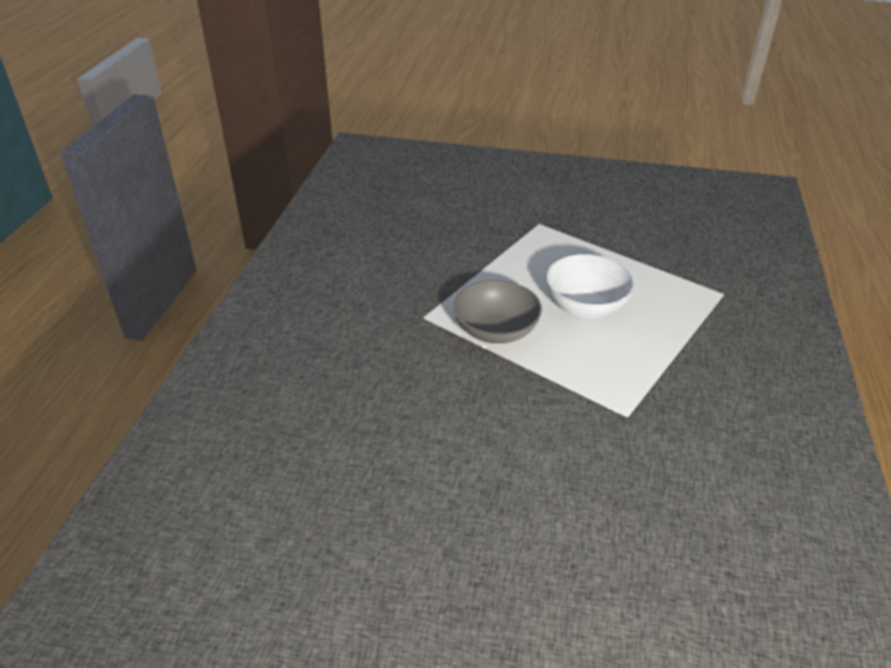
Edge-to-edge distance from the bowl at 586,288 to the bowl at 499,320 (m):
0.021 m
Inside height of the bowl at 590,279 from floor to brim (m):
0.046 m
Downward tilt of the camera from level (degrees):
40°
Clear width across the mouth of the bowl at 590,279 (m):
0.117 m
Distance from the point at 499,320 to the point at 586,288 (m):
0.150 m
